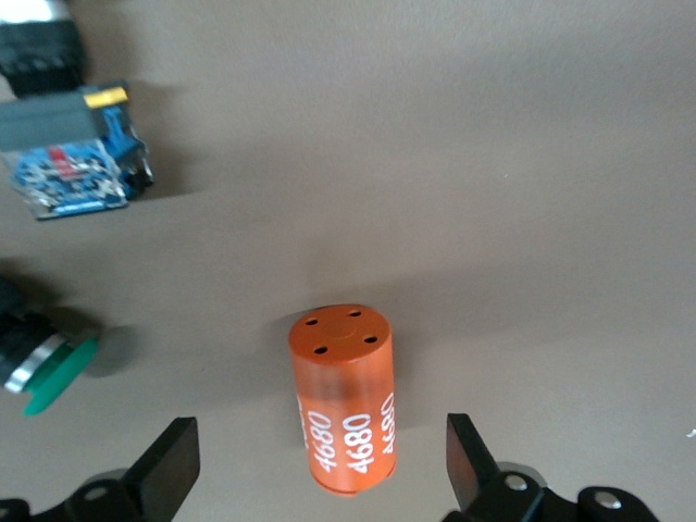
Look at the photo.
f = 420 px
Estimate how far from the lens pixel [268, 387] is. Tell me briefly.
About 221 mm from the camera.

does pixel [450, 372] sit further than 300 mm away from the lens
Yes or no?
No.

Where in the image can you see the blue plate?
There isn't a blue plate in this view.

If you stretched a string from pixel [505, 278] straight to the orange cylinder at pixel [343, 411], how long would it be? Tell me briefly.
It's about 98 mm.

